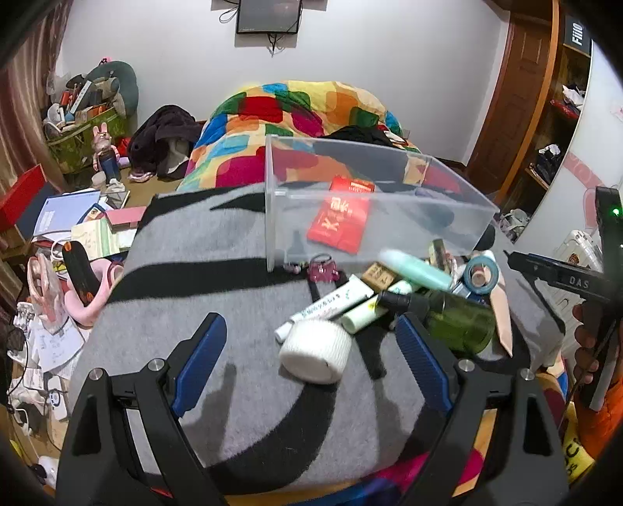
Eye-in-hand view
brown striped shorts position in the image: Not in the image.
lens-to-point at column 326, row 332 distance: 125 mm.
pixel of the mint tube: column 414, row 268
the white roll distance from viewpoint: 116 mm.
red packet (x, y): column 340, row 214
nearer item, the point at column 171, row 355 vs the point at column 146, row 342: The point at column 171, row 355.
